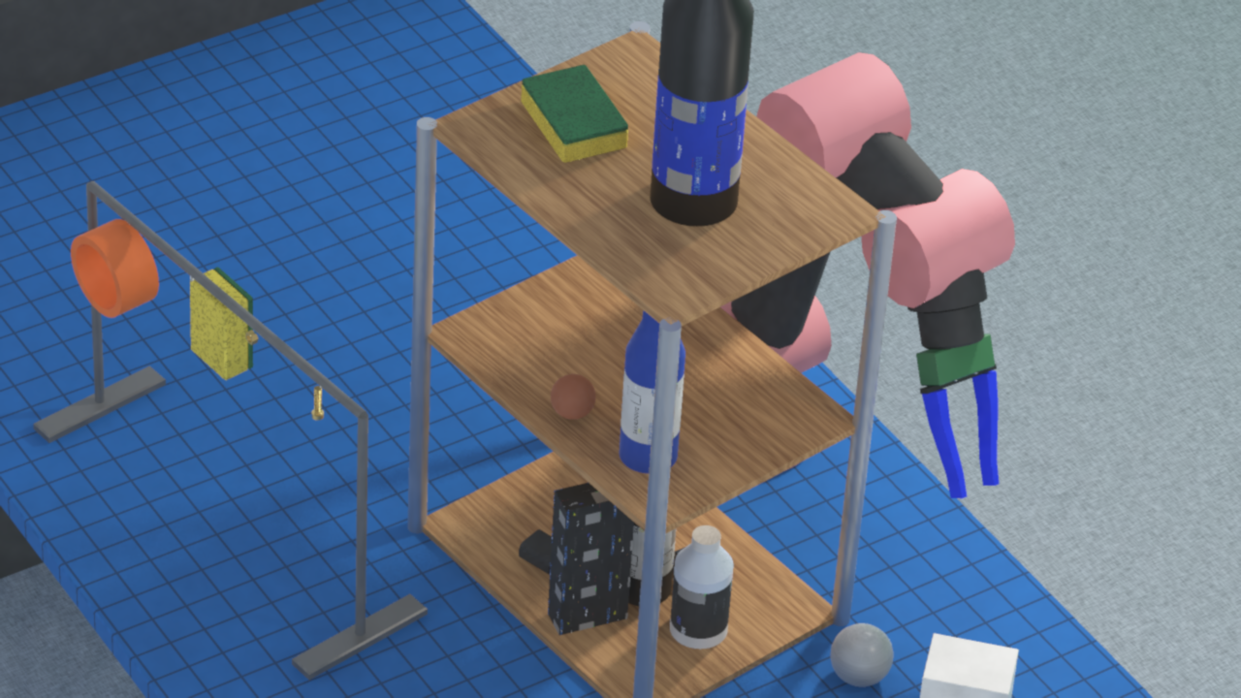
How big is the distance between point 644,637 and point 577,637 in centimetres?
20.4

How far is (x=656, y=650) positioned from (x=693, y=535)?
0.476 feet

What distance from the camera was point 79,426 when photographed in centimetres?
484.2

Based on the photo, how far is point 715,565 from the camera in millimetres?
4557

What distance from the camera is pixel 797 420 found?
448.8 cm

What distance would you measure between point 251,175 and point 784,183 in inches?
41.42

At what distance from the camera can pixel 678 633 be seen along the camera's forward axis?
4.62m

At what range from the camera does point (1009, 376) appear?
6.18 m

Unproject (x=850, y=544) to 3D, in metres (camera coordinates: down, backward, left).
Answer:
(0.206, -4.588, -0.243)

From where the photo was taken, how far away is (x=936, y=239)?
446.3 centimetres

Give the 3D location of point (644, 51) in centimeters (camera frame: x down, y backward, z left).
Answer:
(-30.8, -449.5, -2.5)

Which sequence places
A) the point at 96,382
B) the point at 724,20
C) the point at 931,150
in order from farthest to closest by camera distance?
1. the point at 931,150
2. the point at 96,382
3. the point at 724,20

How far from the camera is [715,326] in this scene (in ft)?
15.07

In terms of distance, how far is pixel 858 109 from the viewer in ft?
14.66

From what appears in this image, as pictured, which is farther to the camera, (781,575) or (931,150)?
(931,150)

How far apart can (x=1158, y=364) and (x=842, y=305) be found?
1.513 feet

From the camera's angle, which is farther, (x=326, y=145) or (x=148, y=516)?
(x=326, y=145)

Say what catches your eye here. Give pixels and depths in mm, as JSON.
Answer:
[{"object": "box", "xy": [588, 560], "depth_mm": 4565}]
